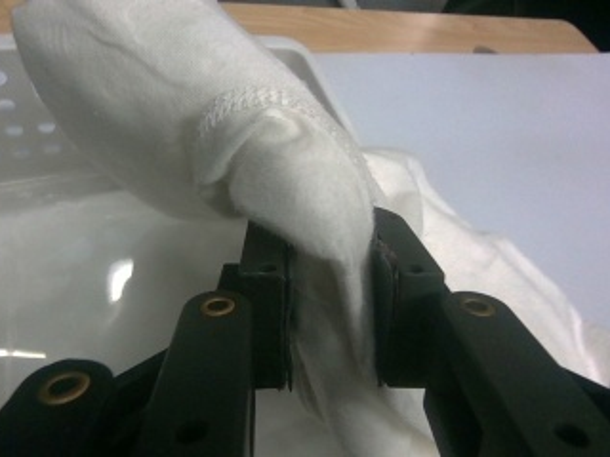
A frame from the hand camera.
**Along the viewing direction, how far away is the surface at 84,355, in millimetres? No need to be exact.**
196 millimetres

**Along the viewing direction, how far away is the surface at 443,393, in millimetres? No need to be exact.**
73 millimetres

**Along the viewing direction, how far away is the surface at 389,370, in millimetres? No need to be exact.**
84 millimetres

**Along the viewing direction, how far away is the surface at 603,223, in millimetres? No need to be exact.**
392 millimetres

